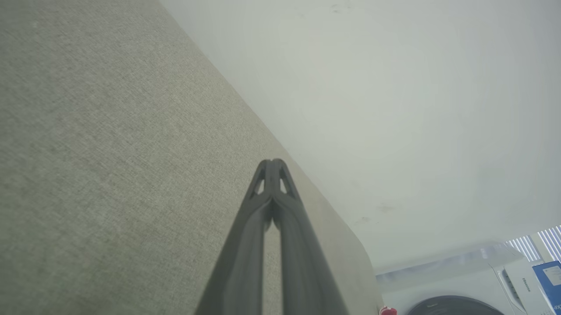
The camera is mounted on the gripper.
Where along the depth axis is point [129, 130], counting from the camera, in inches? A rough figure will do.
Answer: 7 in.
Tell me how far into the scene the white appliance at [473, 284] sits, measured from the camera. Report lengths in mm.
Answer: 862 mm.
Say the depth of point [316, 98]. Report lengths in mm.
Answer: 606 mm.
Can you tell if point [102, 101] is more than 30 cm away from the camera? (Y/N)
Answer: N.
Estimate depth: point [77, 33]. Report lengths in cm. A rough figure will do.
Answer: 18 cm.
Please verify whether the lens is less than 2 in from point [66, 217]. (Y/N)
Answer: N.
